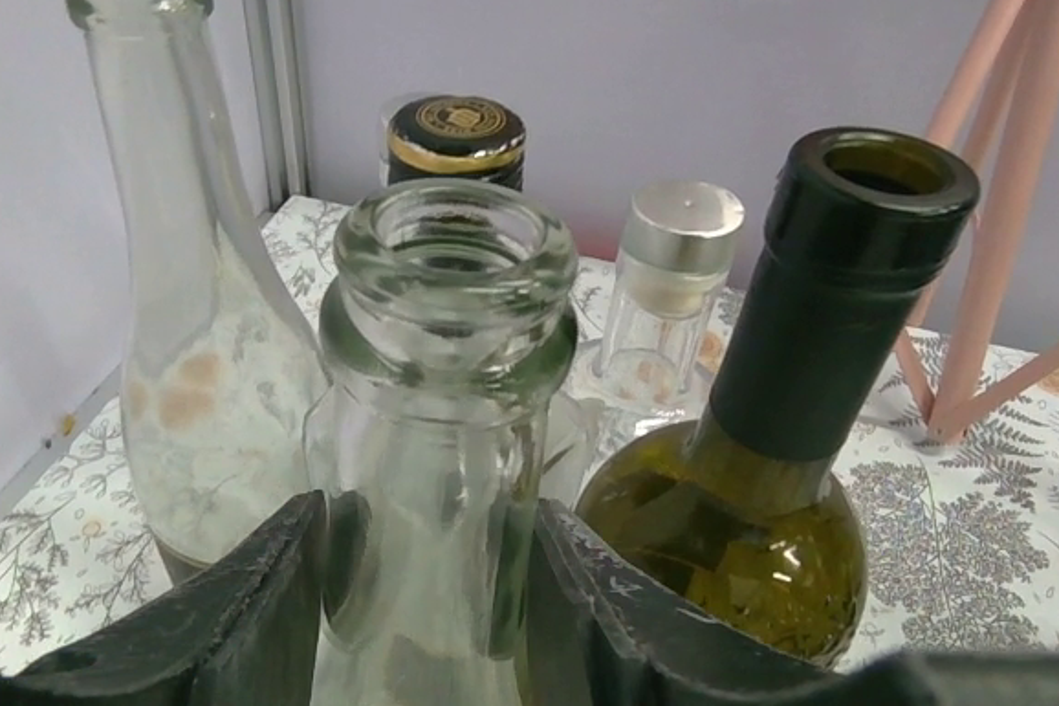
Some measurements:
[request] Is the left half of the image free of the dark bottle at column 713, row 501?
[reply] yes
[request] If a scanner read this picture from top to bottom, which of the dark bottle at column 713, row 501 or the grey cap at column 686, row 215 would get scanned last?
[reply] the dark bottle
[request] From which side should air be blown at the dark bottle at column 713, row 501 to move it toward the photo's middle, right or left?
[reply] right
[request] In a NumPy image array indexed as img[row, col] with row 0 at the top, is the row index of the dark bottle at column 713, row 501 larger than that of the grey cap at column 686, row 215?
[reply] yes
